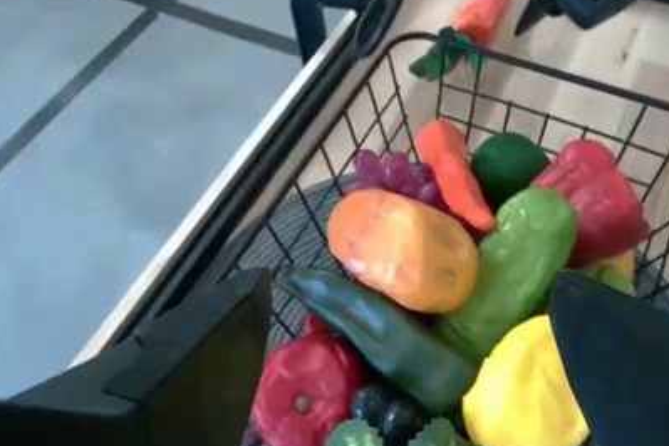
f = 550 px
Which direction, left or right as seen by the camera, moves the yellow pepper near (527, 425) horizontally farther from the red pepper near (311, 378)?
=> right
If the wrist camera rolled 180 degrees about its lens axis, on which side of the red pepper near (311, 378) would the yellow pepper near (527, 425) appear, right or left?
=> left
